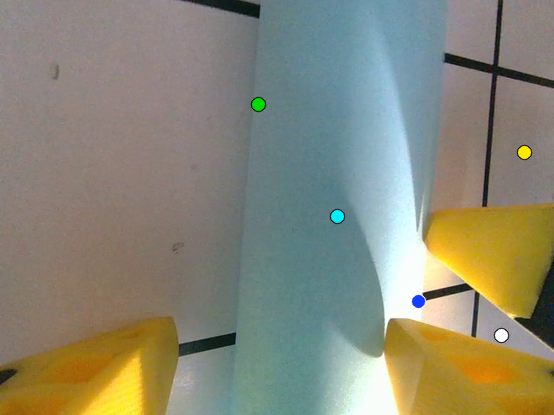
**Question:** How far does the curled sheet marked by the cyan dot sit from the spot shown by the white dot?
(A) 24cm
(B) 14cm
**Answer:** B

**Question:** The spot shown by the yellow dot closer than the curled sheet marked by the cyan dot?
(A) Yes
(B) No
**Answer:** B

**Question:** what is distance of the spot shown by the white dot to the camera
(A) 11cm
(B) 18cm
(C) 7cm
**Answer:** B

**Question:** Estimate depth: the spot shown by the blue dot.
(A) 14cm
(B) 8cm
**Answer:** A

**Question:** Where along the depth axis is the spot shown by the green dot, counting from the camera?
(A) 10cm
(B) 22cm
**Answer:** A

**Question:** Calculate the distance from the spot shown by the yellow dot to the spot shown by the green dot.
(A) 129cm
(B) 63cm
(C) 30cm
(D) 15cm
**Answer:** D

